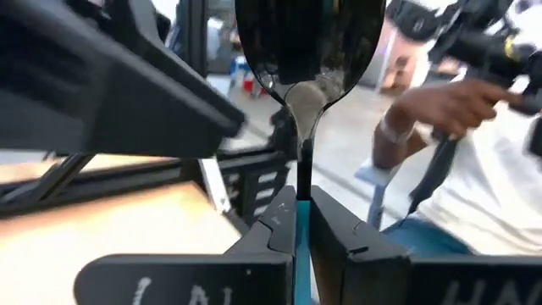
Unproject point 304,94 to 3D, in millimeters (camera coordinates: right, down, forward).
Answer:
(10, -21, 92)

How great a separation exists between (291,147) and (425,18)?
35.6 cm

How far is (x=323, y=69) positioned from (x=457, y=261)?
7.2 centimetres

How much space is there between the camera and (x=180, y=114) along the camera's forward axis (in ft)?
0.241

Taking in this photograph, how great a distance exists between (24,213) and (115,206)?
0.355 feet

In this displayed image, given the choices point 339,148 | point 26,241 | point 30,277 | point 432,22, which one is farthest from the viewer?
point 339,148

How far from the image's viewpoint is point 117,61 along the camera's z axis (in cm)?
6.5

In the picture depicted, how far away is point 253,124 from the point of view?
131.95 inches

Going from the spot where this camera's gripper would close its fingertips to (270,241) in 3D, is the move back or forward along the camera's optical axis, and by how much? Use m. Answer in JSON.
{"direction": "back", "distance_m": 0.045}

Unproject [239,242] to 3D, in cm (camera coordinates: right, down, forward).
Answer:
(-0.8, 2.1, 6.5)

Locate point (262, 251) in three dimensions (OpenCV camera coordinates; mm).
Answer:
(-2, 21, 60)

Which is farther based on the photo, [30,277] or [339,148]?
[339,148]

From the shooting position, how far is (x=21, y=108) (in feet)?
0.210

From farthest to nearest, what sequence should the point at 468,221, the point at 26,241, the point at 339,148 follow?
the point at 339,148 → the point at 468,221 → the point at 26,241

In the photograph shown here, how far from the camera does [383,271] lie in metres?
0.041

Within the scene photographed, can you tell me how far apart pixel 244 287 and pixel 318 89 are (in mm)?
72

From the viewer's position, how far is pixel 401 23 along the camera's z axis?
1.446 ft

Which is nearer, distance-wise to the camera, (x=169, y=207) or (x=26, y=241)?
(x=26, y=241)

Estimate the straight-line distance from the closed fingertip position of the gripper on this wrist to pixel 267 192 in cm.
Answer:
52.6

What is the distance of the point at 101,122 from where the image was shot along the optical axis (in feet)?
0.222

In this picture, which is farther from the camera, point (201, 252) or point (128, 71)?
point (201, 252)

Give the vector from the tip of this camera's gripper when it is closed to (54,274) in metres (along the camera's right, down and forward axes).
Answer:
(-0.248, 0.111, 0.186)

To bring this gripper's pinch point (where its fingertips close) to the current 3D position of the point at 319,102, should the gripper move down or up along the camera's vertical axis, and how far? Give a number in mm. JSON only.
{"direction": "up", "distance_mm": 37}

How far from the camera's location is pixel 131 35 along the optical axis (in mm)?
102

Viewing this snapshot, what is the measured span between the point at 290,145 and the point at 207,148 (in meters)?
0.569

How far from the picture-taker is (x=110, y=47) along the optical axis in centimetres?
6.4

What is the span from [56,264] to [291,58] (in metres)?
0.366
